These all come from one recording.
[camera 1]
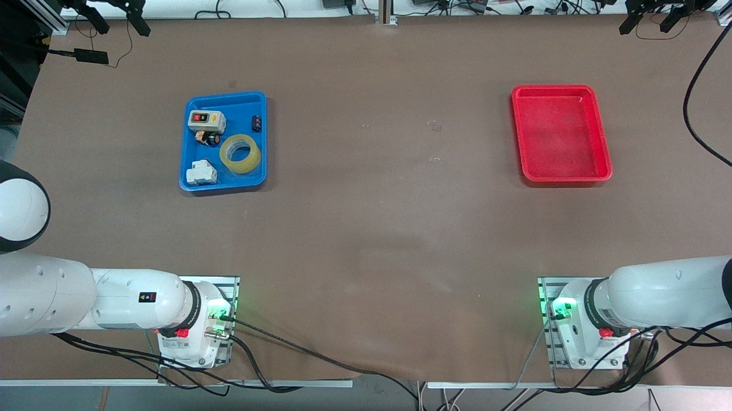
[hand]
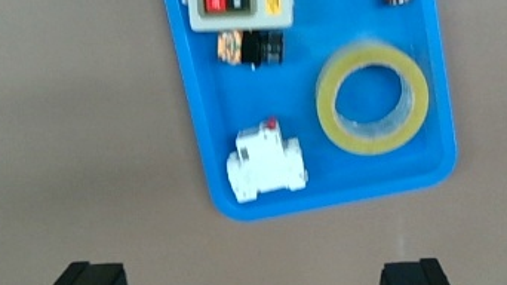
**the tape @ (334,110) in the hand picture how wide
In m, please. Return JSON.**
{"result_m": 0.112}

